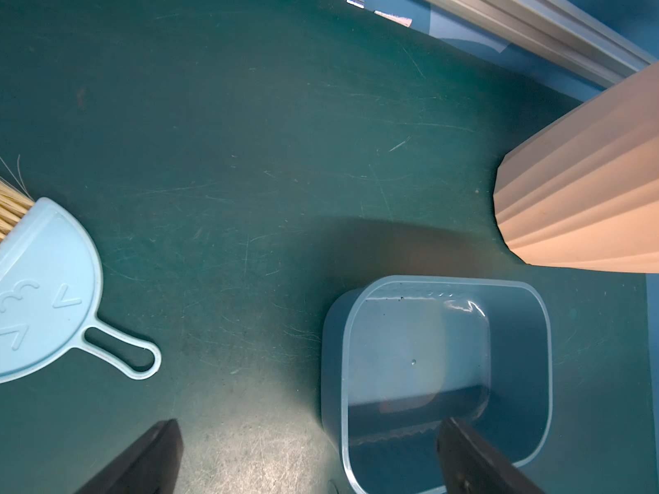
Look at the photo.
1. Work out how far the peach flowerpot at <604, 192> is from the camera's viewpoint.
0.265 m
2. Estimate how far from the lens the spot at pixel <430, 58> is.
0.347 m
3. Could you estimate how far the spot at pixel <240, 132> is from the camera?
0.242 m
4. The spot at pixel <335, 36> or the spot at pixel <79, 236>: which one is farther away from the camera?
the spot at pixel <335, 36>
